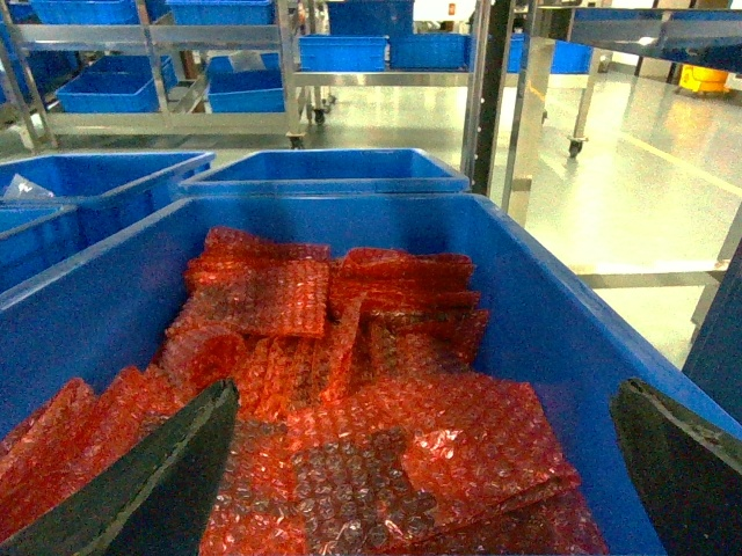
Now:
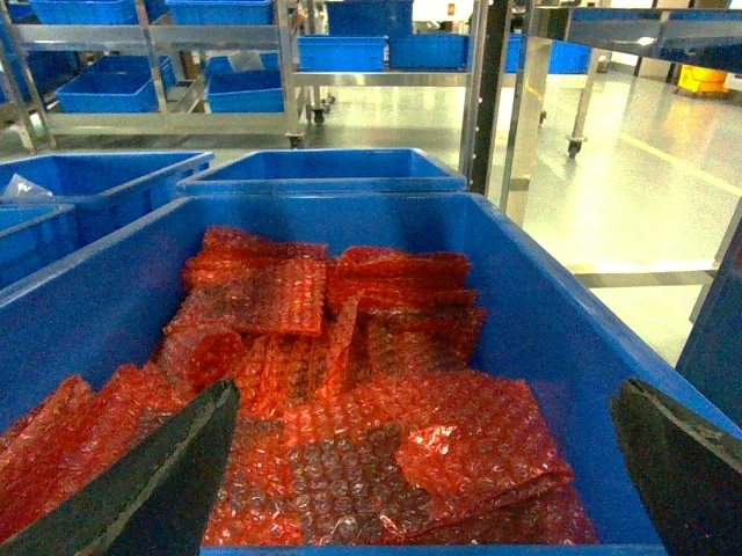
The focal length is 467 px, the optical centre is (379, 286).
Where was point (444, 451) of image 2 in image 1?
[449, 455]
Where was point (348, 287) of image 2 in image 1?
[351, 289]
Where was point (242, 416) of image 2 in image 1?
[246, 419]
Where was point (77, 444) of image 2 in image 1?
[79, 448]
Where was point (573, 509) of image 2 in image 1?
[580, 514]
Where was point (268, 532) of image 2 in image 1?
[272, 537]
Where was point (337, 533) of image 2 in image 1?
[342, 538]
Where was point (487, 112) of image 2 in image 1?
[489, 112]
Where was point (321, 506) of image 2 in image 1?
[326, 511]
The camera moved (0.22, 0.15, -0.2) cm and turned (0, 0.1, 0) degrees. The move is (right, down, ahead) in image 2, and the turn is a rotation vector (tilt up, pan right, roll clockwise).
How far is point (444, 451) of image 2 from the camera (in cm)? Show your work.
Match in image 1: (449, 455)
Lens distortion: small
With the camera's turn undone = (449, 455) rotated by (0, -0.1, 0) degrees = (448, 455)
Parallax in x = 448 - 444 = 4 px, too small to triangulate
Estimated depth ≈ 24.5 cm
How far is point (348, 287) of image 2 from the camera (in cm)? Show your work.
Match in image 1: (351, 289)
Lens distortion: small
With the camera's turn undone = (351, 289) rotated by (0, -0.1, 0) degrees = (350, 289)
Parallax in x = 350 - 348 = 2 px, too small to triangulate
Estimated depth ≈ 45.3 cm
